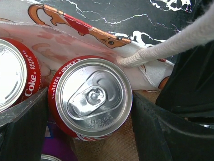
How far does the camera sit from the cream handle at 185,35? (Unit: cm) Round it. 7 centimeters
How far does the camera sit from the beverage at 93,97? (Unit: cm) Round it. 12 centimeters
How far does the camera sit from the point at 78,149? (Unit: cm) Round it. 24 centimeters
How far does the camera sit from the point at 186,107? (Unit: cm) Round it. 10 centimeters
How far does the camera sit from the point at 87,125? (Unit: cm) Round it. 12 centimeters
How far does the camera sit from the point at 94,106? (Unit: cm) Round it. 12 centimeters
